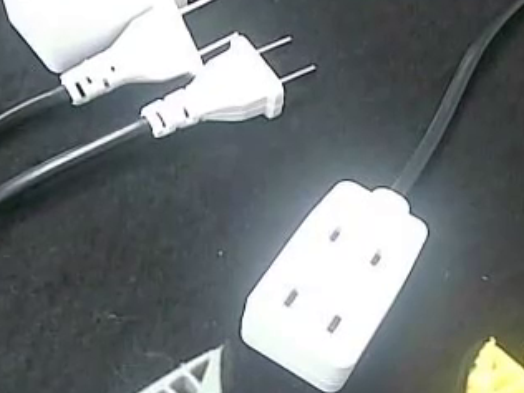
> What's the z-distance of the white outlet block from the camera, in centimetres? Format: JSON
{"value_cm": 18}
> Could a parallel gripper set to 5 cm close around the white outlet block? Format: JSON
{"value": true}
